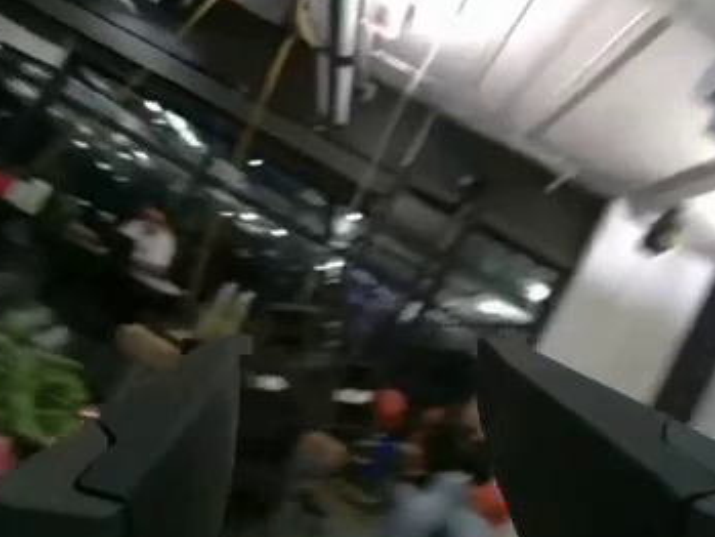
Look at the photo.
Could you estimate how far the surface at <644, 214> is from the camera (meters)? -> 4.412 m.
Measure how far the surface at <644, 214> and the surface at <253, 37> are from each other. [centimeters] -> 279.0 cm.
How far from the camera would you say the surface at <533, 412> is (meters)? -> 0.088 m.
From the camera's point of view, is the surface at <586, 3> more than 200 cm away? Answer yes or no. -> Yes.
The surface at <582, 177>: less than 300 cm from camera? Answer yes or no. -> No.
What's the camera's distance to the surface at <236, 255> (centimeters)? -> 430.3 cm.
